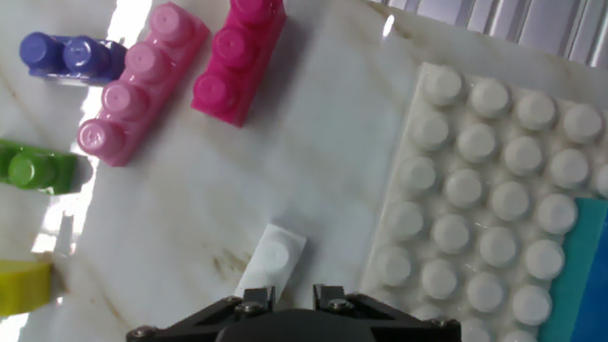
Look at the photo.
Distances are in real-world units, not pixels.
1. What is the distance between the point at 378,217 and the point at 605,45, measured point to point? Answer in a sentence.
Going straight from the point at 378,217 to the point at 605,45 covers 0.214 metres.
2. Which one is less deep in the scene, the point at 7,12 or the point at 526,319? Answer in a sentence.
Of the point at 7,12 and the point at 526,319, the lower depth value goes to the point at 526,319.
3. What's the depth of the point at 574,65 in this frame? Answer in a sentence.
Measured from the camera, the point at 574,65 is 0.345 metres away.
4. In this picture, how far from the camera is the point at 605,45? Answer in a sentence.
From the viewpoint of this photo, the point at 605,45 is 0.347 metres away.
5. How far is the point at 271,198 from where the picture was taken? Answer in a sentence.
By my estimate, the point at 271,198 is 0.355 metres from the camera.
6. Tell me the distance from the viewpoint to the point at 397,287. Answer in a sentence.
In this image, the depth of the point at 397,287 is roughly 0.318 metres.
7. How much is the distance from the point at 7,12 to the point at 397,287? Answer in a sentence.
In the real scene, the point at 7,12 and the point at 397,287 are separated by 0.362 metres, point to point.
